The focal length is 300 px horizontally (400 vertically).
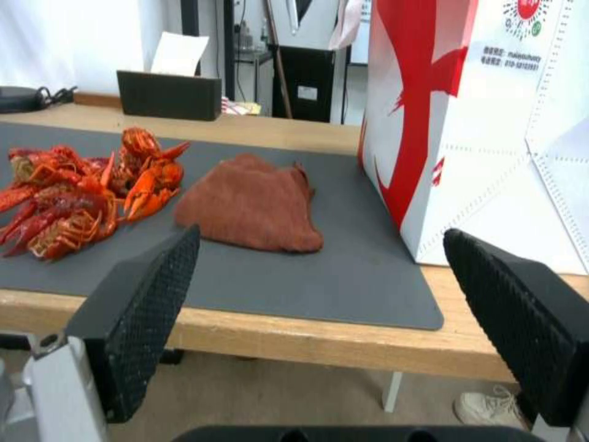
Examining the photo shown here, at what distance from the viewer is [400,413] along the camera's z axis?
1.070 meters

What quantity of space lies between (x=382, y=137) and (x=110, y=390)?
378 mm

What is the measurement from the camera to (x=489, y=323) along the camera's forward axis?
0.319ft

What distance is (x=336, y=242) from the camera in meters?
0.341

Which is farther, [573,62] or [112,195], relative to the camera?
[112,195]

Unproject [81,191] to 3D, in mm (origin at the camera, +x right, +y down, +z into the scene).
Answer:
(-232, -26, 324)

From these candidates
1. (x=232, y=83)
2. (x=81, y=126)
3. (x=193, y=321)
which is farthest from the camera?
(x=232, y=83)

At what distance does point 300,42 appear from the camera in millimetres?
2657

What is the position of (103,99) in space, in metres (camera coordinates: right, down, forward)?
(-0.521, -0.254, 0.809)

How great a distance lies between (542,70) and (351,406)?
3.305ft

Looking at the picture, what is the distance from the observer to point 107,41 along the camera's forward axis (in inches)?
31.42

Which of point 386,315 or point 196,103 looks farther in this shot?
point 196,103

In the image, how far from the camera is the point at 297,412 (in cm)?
103.2

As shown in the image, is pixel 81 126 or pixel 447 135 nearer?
pixel 447 135

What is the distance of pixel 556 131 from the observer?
0.868 feet

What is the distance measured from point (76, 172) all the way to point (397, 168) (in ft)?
1.244

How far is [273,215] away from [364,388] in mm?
960

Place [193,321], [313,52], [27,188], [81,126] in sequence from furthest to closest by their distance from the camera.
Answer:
[313,52] → [81,126] → [27,188] → [193,321]

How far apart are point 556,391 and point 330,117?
2845mm

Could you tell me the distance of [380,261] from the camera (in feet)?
1.038

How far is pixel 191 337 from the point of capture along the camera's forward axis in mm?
239

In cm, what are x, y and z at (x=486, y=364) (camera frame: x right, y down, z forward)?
(15.1, 8.4, 23.8)

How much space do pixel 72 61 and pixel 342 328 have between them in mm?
980
